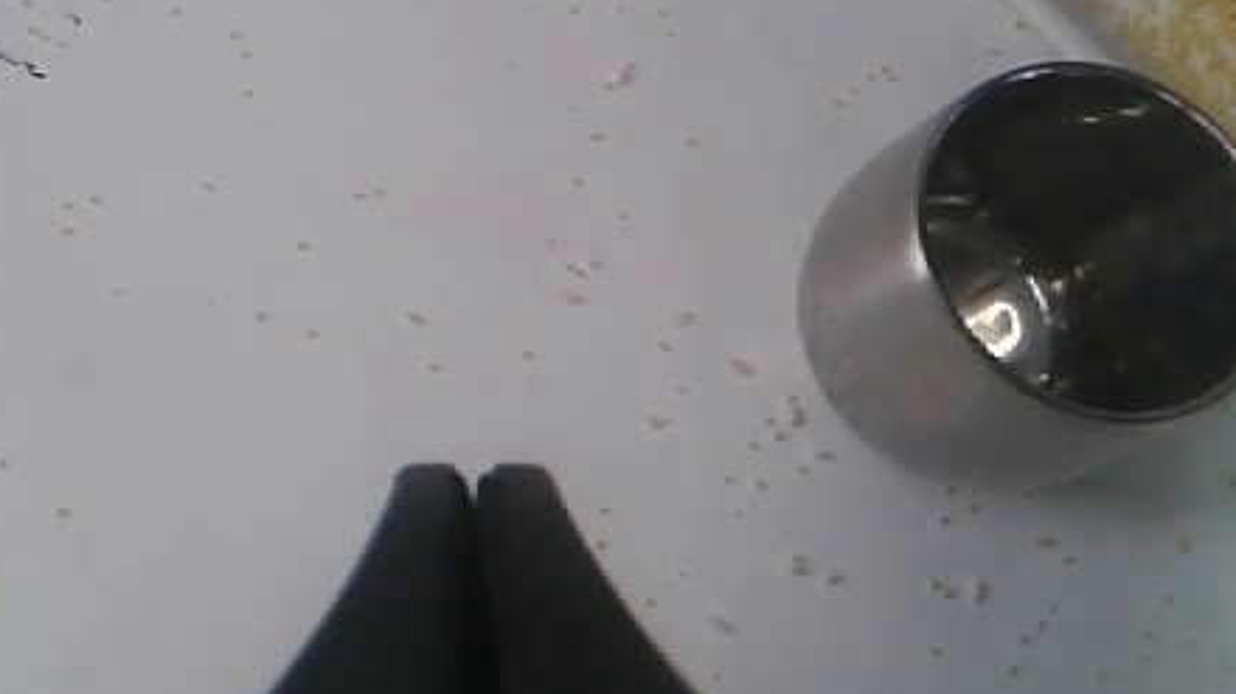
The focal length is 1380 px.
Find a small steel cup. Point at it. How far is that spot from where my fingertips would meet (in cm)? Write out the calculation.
Where the fingertips would meet: at (470, 567), depth ≈ 12.0 cm
Small steel cup: at (1046, 276), depth ≈ 31.1 cm
Ahead = object depth - fingertip depth = 31.1 - 12.0 = 19.1 cm
Right of the fingertips ≈ 13.1 cm
Down from the fingertips ≈ -1.4 cm
Straight-line distance = √(ahead² + right² + down²) = √(19.1² + 13.1² + (-1.4)²) = 23.2 cm
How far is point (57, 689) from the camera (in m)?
0.284
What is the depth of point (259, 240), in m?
0.322
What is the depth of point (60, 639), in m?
0.287
